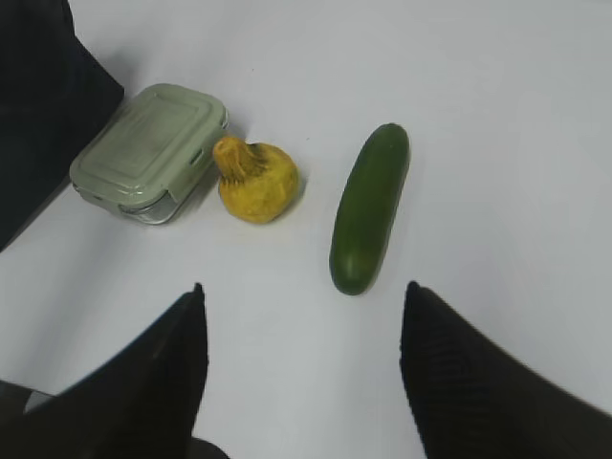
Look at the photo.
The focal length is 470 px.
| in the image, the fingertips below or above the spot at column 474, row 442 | Above. |
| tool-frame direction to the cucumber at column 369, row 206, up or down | Down. |
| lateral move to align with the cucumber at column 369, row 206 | 60 mm to the right. |
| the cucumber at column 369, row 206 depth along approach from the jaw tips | 259 mm. |
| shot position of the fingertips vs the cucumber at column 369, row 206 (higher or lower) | Lower. |
